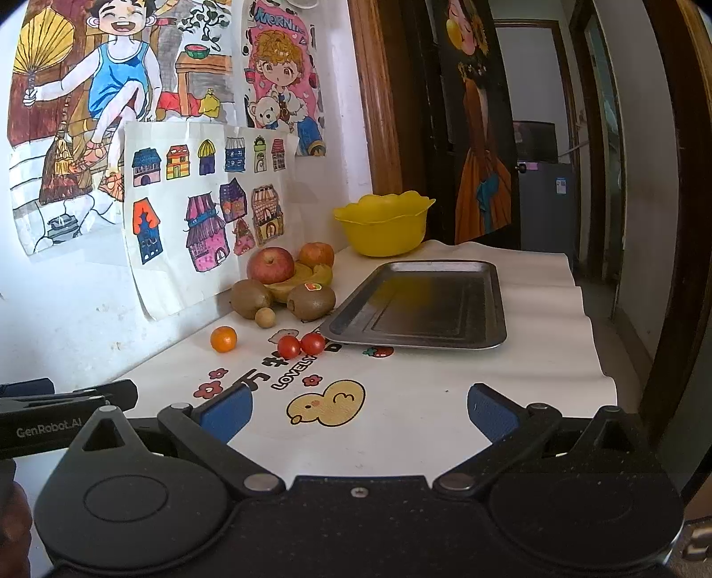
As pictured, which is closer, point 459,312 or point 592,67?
point 459,312

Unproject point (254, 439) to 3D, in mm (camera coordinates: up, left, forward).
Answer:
(-102, 81, 237)

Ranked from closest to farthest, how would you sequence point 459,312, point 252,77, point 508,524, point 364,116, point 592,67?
point 508,524 < point 459,312 < point 252,77 < point 364,116 < point 592,67

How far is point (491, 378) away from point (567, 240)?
6.427ft

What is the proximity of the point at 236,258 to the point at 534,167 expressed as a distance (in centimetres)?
180.6

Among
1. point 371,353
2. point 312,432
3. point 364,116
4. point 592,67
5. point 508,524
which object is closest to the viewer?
point 508,524

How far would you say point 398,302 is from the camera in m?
0.459

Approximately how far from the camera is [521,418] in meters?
0.083

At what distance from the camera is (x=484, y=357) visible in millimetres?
310

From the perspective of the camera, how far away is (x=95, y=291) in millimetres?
295

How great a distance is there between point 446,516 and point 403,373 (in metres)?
0.258

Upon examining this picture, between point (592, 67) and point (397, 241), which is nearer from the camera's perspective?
point (397, 241)

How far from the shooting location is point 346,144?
2.504ft

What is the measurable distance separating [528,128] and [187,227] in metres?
2.312

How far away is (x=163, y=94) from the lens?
1.072ft

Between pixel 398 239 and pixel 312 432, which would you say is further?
pixel 398 239

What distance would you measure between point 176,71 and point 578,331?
628 mm

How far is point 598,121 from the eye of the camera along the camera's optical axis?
1611 millimetres

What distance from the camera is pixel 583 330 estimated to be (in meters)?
0.324

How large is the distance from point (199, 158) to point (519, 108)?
2.408 metres

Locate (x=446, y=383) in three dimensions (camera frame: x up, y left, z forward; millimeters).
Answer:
(-66, -77, 281)

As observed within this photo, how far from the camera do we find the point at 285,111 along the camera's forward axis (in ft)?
1.835

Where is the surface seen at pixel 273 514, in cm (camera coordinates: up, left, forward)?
(-3.5, 1.4, 4.7)
